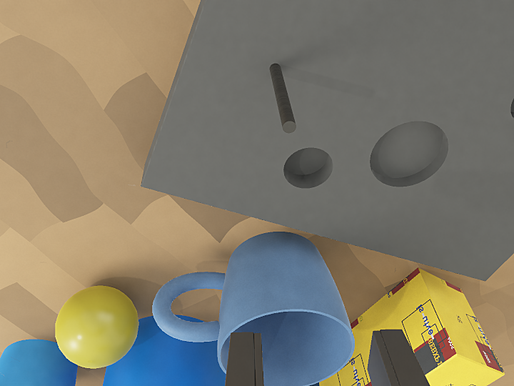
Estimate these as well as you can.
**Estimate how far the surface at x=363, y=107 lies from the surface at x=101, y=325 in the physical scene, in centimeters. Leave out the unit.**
18.2

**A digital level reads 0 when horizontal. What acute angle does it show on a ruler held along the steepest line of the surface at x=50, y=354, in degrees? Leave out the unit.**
84

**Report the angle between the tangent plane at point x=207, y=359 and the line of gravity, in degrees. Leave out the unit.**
1

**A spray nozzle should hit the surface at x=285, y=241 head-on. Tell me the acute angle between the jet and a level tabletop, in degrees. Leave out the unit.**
11

